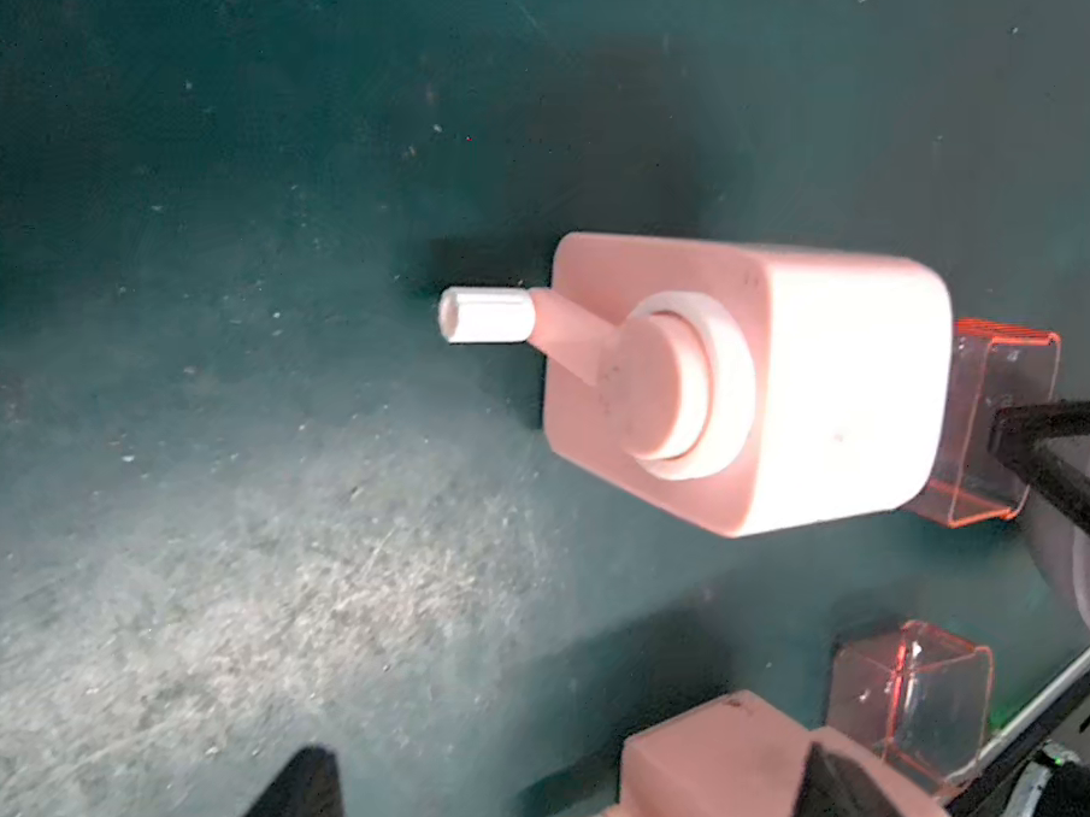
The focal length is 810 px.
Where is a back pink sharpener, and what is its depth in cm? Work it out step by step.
Position in the image: (747, 377)
Endpoints: (681, 517), (702, 242)
Size in pixels = √((702 − 681)² + (517 − 242)²) = 276 px
True size ≈ 5.3 cm
Distance from the camera = focal length × true size / size in pixels = 810 × 5.3 / 276 = 15.6 cm
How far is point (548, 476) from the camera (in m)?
0.218
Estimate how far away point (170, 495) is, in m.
0.164
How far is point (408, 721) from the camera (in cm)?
20.3
